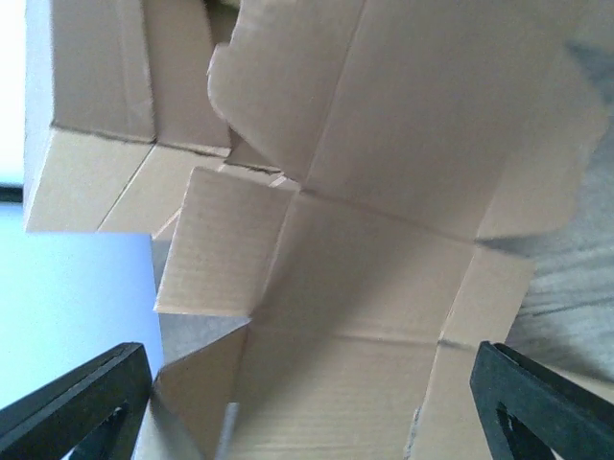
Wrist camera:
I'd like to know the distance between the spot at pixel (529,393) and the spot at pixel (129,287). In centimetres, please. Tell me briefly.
About 85.4 centimeters apart.
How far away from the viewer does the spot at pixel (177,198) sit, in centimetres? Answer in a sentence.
That's 35.4 centimeters.
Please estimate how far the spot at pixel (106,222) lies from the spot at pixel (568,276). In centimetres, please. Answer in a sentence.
My estimate is 39.0 centimeters.
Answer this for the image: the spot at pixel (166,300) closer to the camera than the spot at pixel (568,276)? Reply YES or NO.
YES
